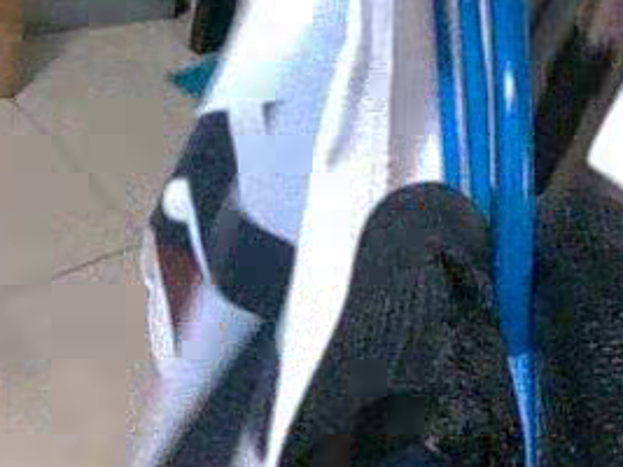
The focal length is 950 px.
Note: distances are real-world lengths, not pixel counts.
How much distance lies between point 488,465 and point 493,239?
29mm

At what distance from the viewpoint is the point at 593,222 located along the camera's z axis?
82 mm

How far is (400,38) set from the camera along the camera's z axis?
135mm

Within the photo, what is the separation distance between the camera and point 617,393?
2.55 inches

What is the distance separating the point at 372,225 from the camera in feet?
0.278

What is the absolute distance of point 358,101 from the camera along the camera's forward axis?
0.140 meters

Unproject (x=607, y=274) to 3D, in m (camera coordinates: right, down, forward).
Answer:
(0.024, 0.003, 0.076)

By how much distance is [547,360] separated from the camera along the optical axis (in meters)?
0.071

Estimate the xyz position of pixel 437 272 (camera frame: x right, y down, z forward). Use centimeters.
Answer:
(1.0, 0.3, 7.4)

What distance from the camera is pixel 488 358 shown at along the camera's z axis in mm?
65

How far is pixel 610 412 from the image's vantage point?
0.064 metres

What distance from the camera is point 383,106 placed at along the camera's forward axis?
136 mm

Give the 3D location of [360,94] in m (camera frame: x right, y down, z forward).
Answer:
(0.007, -0.020, 0.138)
